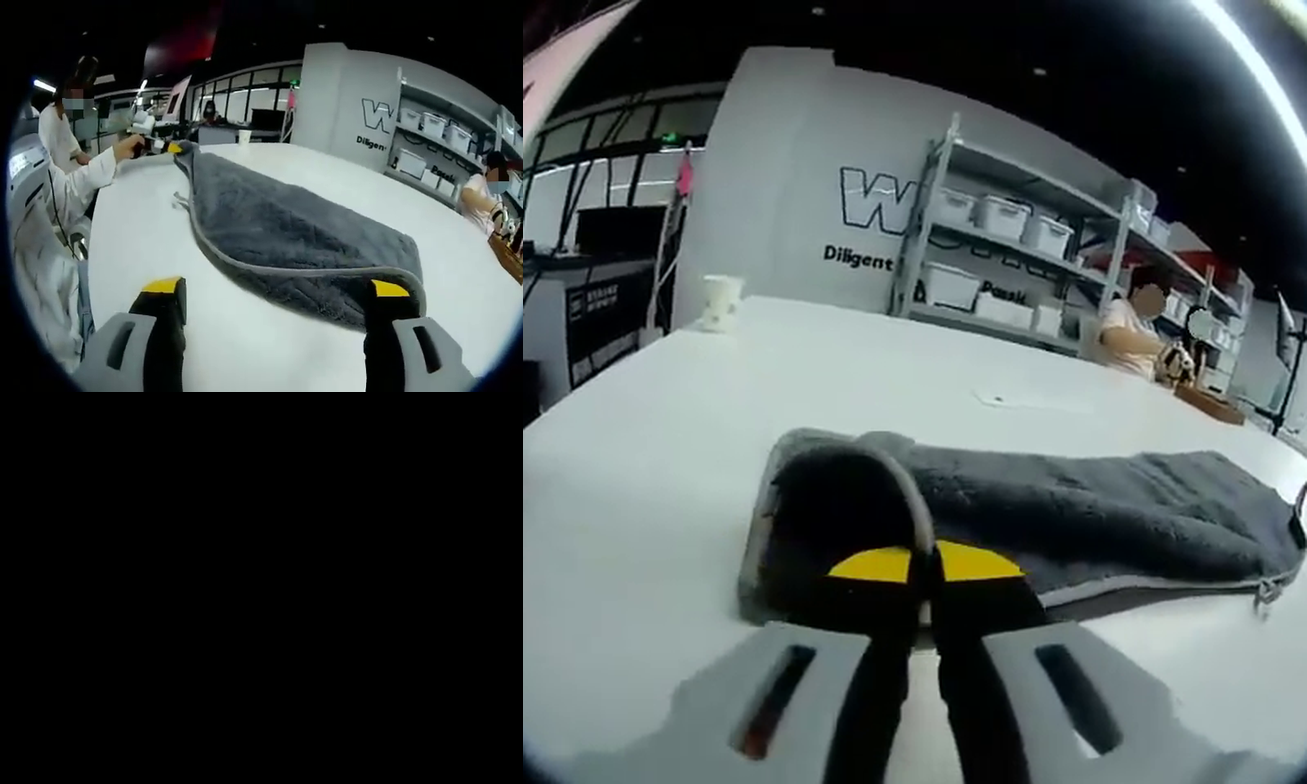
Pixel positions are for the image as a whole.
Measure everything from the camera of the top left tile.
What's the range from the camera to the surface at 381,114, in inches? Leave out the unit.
77.5

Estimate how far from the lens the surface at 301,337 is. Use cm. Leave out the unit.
11.5

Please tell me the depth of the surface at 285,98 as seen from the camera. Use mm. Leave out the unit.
3571

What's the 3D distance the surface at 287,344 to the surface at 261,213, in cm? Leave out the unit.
20.7

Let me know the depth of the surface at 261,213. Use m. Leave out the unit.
0.288

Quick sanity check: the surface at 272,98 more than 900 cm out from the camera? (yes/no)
No

